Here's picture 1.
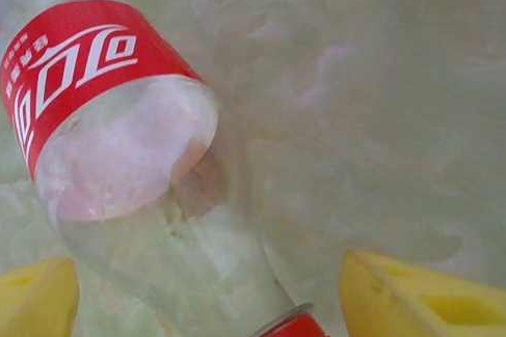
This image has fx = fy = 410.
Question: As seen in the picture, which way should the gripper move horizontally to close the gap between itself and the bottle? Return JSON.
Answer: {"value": "left"}

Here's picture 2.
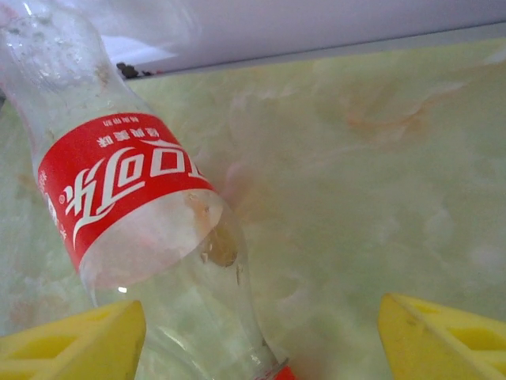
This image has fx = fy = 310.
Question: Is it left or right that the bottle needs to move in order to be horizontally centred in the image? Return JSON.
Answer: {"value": "right"}

